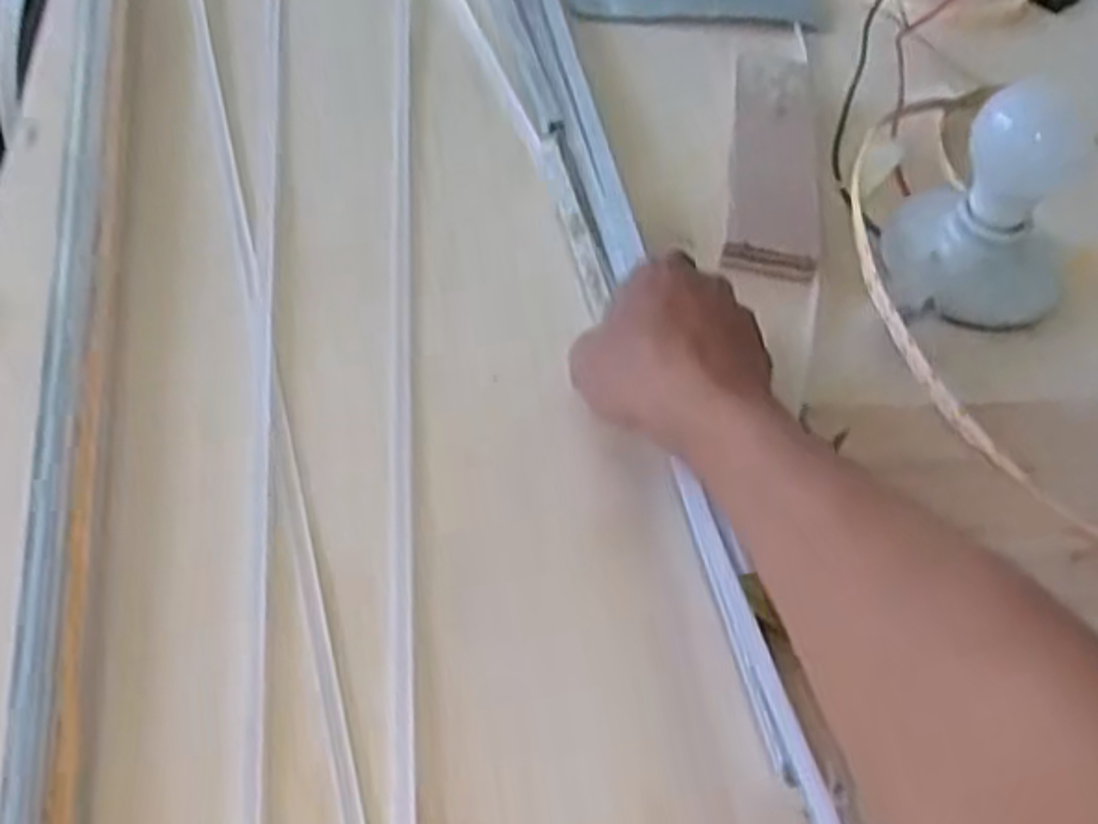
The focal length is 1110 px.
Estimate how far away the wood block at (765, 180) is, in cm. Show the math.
Edge pixels: (785, 57), (769, 276)
Physical size ≈ 13.0 cm
Size in the image = sqrt((785 - 769)^2 + (276 - 57)^2) = 220 px
Depth = focal length * physical size / size in the image = 1110 * 13.0 / 220 = 65.6 cm
